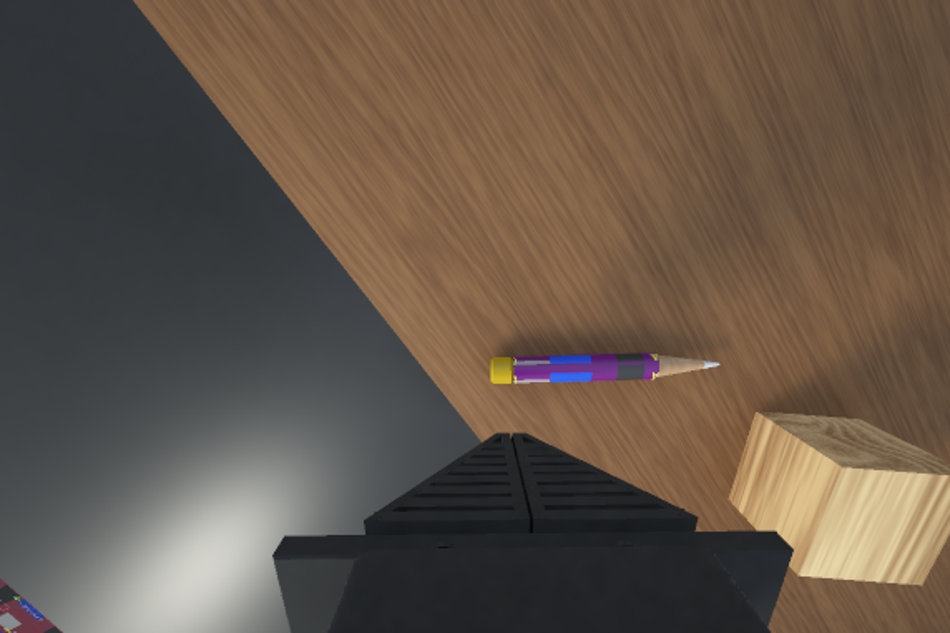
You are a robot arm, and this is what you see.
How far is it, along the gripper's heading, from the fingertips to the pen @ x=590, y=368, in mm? 22 millimeters more.
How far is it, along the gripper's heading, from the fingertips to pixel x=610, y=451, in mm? 30 millimeters more.
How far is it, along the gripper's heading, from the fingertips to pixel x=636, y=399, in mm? 31 millimeters more.
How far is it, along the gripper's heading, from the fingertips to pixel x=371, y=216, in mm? 36 millimeters more.
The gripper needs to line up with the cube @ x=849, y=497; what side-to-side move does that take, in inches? Roughly 4.1 inches right.
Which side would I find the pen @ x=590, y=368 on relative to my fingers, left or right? Right, as far as I can tell.
